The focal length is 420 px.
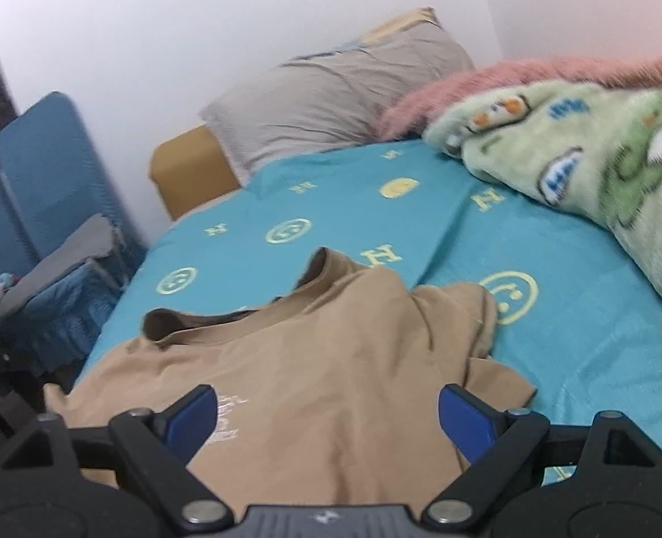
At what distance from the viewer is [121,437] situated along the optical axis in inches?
3.00

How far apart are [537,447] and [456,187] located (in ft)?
1.922

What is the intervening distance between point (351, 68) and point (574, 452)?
1015mm

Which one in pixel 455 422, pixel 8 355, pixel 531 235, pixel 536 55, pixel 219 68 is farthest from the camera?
pixel 219 68

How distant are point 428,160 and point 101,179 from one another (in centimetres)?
100.9

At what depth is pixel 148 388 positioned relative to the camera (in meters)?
0.398

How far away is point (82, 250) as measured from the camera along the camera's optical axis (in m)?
1.011

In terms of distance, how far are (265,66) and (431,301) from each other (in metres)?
0.973

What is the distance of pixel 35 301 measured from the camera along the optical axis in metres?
0.896

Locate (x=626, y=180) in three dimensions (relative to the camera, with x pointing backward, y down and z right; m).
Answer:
(-0.331, -0.090, 0.289)

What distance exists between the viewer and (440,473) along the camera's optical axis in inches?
9.31

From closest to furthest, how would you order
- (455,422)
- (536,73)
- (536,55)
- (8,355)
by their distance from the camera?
(455,422) < (536,73) < (8,355) < (536,55)

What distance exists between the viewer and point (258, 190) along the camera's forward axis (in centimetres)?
87.2

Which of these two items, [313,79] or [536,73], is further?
[313,79]

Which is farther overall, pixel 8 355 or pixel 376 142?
pixel 376 142

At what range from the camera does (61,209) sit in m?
1.176

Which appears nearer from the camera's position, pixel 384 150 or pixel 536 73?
pixel 536 73

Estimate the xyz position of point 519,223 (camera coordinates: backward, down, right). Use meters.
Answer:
(-0.482, -0.059, 0.233)

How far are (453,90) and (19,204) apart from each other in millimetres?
1365

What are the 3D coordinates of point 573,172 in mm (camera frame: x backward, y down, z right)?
(-420, -115, 279)

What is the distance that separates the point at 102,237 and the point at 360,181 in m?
0.762

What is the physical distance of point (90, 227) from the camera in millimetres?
1138

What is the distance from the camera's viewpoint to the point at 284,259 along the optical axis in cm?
58.8
